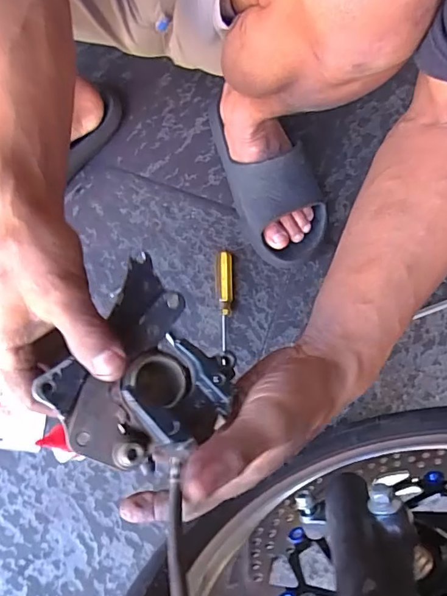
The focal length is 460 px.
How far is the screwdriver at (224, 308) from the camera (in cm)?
60.9
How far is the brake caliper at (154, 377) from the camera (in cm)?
28.8
